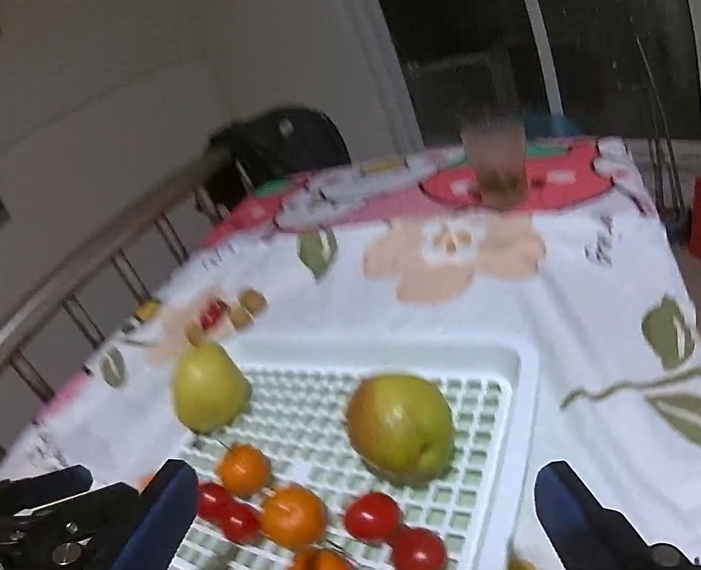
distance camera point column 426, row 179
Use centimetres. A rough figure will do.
The estimated depth of point column 426, row 179 from the camera is 72 centimetres.

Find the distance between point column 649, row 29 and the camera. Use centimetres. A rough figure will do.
In camera coordinates, point column 649, row 29 has a depth of 124 centimetres.

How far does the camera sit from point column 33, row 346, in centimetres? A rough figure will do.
From the viewpoint of this photo, point column 33, row 346 is 133 centimetres away.

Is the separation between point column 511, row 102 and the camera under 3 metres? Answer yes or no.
Yes

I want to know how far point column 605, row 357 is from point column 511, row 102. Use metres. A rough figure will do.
The distance separating point column 605, row 357 and point column 511, row 102 is roughly 1.91 metres.

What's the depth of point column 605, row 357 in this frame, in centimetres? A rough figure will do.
The z-distance from the camera to point column 605, row 357 is 28 centimetres.

